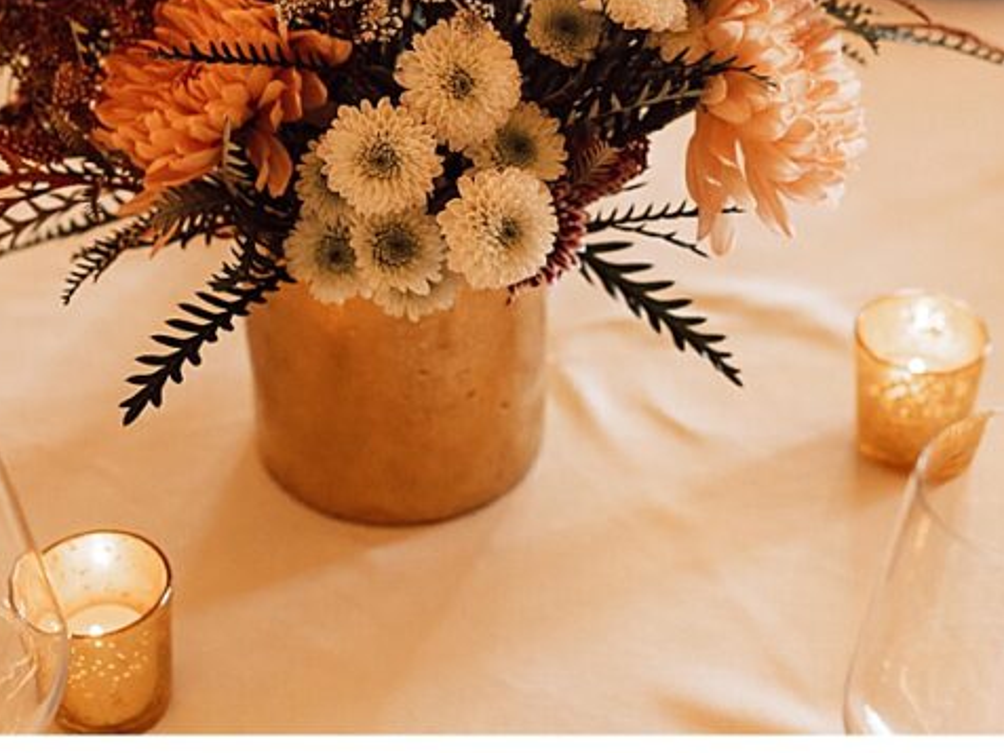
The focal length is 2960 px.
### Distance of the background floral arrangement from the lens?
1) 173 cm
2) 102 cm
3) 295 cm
2) 102 cm

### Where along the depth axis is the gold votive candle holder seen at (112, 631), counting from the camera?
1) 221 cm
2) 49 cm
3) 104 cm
3) 104 cm

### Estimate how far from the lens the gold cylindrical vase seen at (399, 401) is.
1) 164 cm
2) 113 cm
2) 113 cm

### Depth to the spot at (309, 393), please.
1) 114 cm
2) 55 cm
1) 114 cm

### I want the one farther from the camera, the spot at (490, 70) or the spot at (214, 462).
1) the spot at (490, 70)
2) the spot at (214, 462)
2) the spot at (214, 462)

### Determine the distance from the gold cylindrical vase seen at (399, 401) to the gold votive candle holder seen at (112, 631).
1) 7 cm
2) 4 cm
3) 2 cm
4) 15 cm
4) 15 cm

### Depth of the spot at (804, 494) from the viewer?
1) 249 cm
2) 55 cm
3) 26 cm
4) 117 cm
4) 117 cm

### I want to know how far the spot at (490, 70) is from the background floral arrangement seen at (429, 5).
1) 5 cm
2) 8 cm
1) 5 cm

